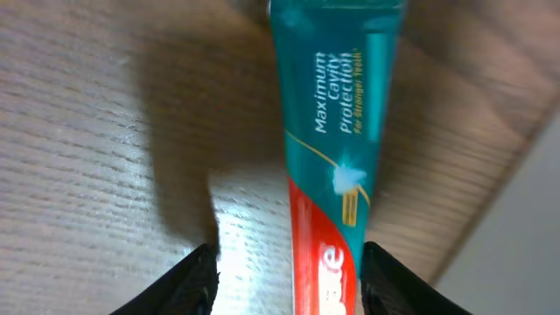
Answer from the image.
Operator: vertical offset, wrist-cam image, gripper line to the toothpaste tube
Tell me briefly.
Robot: Around 0.069 m up, I think.
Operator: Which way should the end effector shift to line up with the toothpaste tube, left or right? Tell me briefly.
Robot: I'm going with right.
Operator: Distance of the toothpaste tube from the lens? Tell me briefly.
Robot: Its depth is about 0.069 m.
